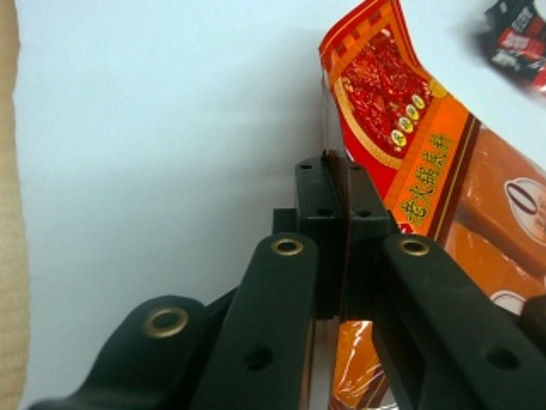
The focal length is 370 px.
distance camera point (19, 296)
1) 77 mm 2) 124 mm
2
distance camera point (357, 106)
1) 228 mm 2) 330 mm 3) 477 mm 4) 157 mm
4
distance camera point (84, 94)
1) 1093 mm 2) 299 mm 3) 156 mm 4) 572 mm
3
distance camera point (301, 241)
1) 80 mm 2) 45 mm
1
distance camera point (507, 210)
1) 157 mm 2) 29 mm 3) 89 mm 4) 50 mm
1
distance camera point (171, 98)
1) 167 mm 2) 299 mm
1
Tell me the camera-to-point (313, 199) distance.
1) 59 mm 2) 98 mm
2
